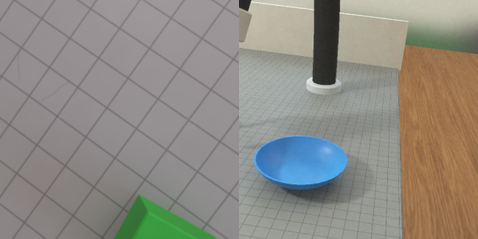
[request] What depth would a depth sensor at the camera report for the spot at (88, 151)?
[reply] Approximately 158 mm.
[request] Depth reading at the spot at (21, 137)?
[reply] Approximately 158 mm.
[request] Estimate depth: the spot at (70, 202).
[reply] Approximately 156 mm.
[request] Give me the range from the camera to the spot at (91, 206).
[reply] Approximately 156 mm.
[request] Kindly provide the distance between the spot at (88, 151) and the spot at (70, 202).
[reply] Approximately 27 mm.
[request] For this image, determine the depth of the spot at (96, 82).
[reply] Approximately 161 mm.
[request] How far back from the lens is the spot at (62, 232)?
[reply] Approximately 155 mm.
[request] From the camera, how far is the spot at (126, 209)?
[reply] Approximately 156 mm.
